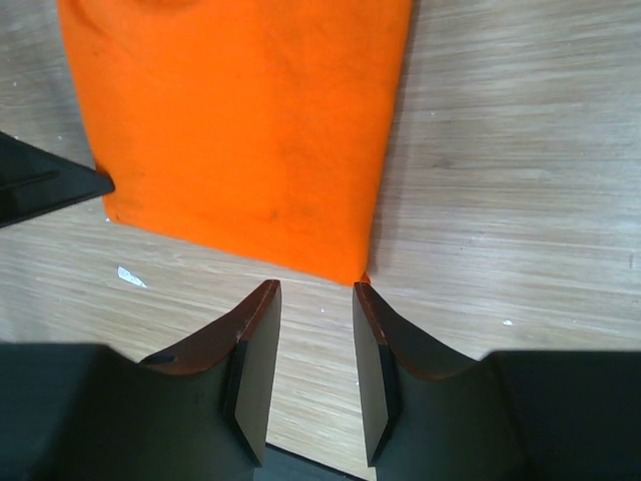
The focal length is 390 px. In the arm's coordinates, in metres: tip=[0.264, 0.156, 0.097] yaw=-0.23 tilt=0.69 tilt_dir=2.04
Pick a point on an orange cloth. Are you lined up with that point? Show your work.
Orange cloth: pixel (236, 115)
Spot straight below the gripper: (387, 225)
Error right in the image: about -0.088 m
Error up in the image: about 0.055 m
Image right, in the arm's axes = (cos(yaw), sin(yaw)) = (cos(-0.23), sin(-0.23)) = (0.974, -0.228)
Image up, in the arm's axes = (-sin(yaw), cos(yaw)) = (0.228, 0.974)
Move = error right * image right + error up * image up = -0.088 * (0.974, -0.228) + 0.055 * (0.228, 0.974) = (-0.073, 0.074) m
Goal = tip + move = (0.264, 0.156) + (-0.073, 0.074) = (0.191, 0.230) m
Length of the move = sqrt((-0.073)^2 + 0.074^2) = 0.104 m
Lined up (within 0.02 m)? 0.104 >= 0.02, so no
